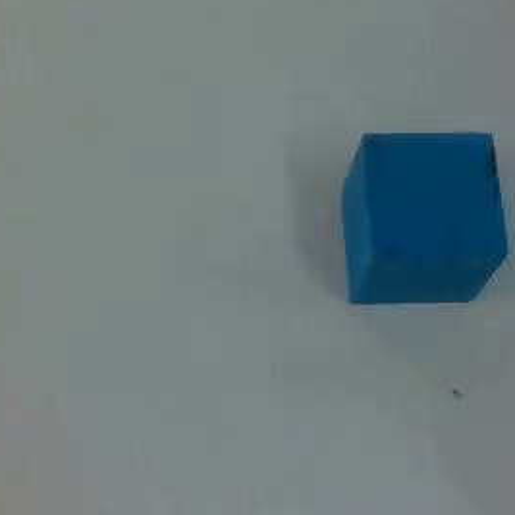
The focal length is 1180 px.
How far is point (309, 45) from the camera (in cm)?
50.2
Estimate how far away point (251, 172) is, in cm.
47.6
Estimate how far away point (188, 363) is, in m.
0.44
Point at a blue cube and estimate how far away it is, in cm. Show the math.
Pixel: (425, 213)
Edges: (425, 134), (425, 303)
Size in pixels = 303 − 134 = 169 px
True size ≈ 6.5 cm
Distance from the camera = focal length × true size / size in pixels = 1180 × 6.5 / 169 = 45.4 cm
